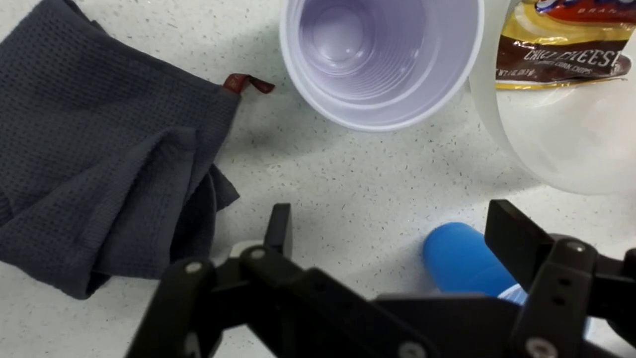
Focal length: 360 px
Query: For the spot at pixel (443, 231) and the spot at pixel (421, 327), whose distance to the camera is larger? Reply in plain English.
Result: The spot at pixel (443, 231) is more distant.
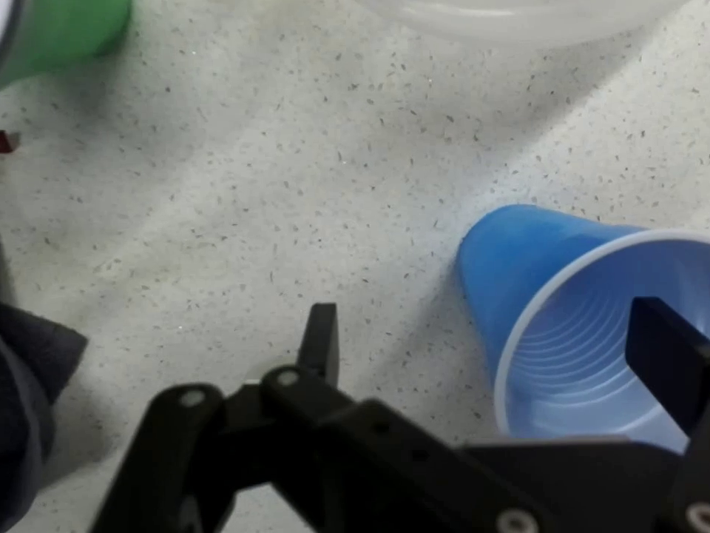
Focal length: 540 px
Query: For the spot at pixel (608, 511) and the spot at pixel (125, 253), whose distance to the camera is larger? Reply in plain English.
Result: The spot at pixel (125, 253) is more distant.
